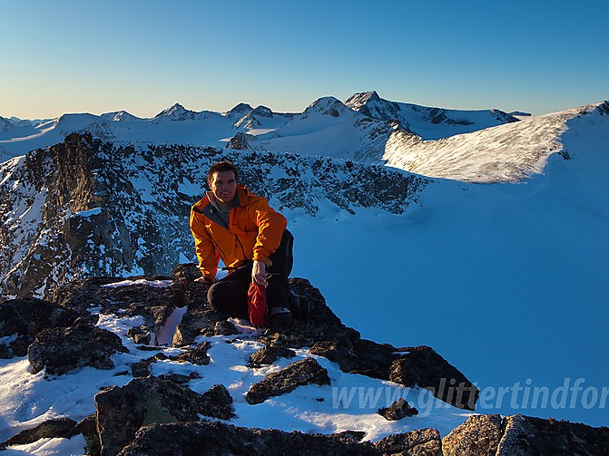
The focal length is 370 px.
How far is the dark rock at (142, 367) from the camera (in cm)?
298.0
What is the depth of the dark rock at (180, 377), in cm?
301.0
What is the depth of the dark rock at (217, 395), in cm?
273.2
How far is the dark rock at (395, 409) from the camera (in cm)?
264.8
